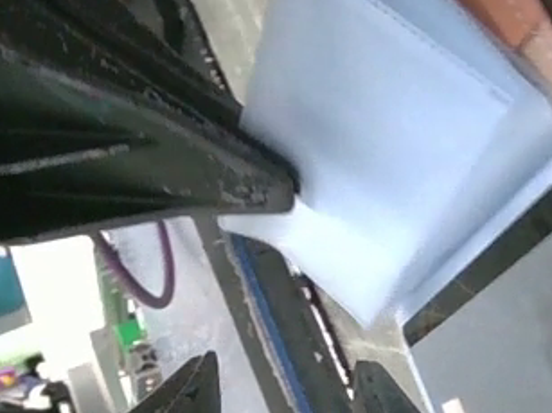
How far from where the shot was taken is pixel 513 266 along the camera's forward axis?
155 millimetres

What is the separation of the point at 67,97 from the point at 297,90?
0.165ft

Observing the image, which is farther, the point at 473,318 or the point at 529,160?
the point at 473,318

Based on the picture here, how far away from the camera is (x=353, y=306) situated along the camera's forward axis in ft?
0.697

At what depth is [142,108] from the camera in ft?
0.562

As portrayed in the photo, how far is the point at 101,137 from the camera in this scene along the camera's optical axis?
0.592ft

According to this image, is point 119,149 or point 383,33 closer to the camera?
point 383,33

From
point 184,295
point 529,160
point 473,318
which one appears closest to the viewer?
point 529,160

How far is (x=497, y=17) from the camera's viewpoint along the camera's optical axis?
0.149m

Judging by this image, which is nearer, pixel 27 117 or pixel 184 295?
pixel 27 117

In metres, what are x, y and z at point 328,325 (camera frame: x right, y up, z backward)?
(0.020, -0.045, -0.290)

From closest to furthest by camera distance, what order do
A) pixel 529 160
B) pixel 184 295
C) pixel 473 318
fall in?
pixel 529 160 → pixel 473 318 → pixel 184 295

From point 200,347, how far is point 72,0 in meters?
0.387

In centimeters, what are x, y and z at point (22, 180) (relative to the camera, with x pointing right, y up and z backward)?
(-6.3, 0.6, -19.7)

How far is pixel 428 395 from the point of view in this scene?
20.0cm

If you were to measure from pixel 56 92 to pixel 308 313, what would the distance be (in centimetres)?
15.9

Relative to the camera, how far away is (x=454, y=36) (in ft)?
0.490

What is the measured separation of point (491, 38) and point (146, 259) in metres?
0.551

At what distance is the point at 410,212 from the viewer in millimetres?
174

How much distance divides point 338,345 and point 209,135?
0.435ft

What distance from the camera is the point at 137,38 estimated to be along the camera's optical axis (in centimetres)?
17.6

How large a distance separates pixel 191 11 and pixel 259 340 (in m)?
0.151

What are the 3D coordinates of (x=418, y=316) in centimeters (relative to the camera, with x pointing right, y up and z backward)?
(3.6, -2.8, -19.6)
